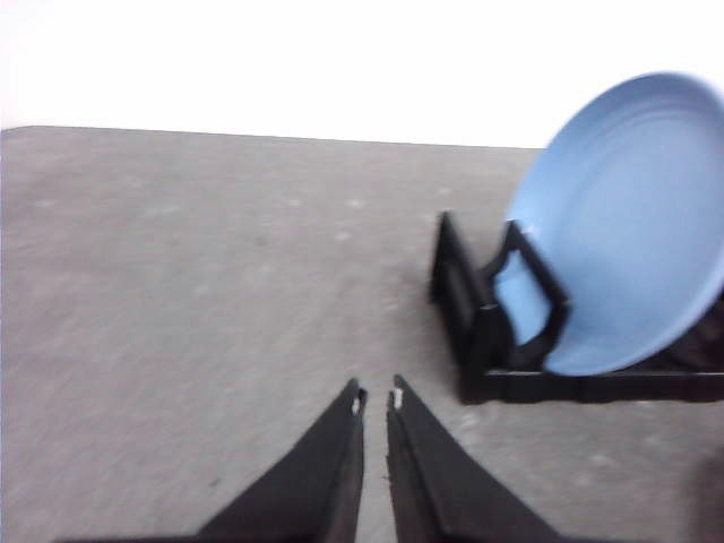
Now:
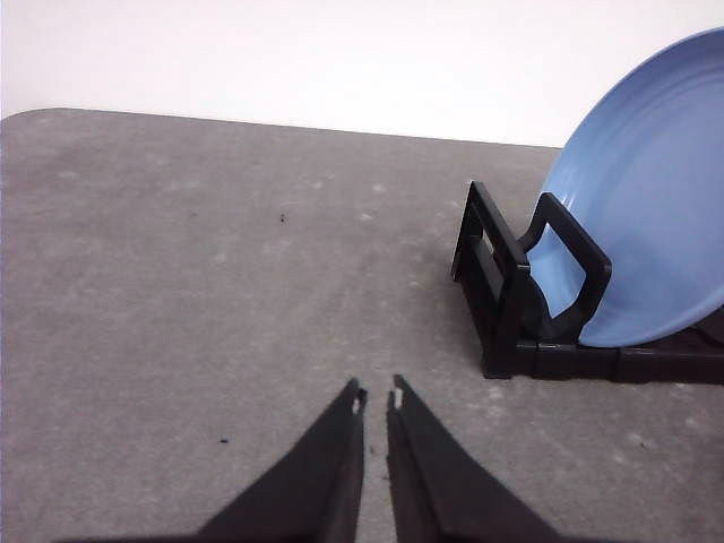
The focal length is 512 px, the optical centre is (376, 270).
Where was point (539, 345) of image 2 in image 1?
[508, 373]
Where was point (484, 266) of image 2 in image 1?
[456, 292]
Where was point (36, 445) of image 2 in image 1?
[40, 497]
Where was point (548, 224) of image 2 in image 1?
[514, 251]
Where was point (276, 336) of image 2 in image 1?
[261, 371]
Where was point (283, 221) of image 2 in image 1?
[262, 245]
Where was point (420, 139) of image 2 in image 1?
[395, 146]
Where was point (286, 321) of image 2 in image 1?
[270, 355]
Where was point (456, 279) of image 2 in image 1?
[432, 301]
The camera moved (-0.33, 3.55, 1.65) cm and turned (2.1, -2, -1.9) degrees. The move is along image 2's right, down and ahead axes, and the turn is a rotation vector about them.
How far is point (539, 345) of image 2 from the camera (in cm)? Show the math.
In image 1: (508, 373)
Lens distortion: small
Without the rotation = (508, 373) rotated by (-2.1, 2, 1.9) degrees = (525, 398)
Disparity in y = 398 - 345 = 53 px
Pixels from centre = 398 - 270 = 128 px
Depth = (focal length * move down - pixels from centre * move ahead) / disparity = (512 * 3.55 - 128 * 1.65) / 53 = (1817.6 - 211.2) / 53 = 1606.4 / 53 = 30.3 cm
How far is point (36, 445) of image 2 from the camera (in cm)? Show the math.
In image 1: (40, 497)
Lens distortion: small
Without the rotation = (40, 497) rotated by (-2.1, 2, 1.9) degrees = (52, 503)
Disparity in y = 503 - 445 = 58 px
Pixels from centre = 503 - 270 = 233 px
Depth = (focal length * move down - pixels from centre * move ahead) / disparity = (512 * 3.55 - 233 * 1.65) / 58 = (1817.6 - 384.45) / 58 = 1433.15 / 58 = 24.7 cm
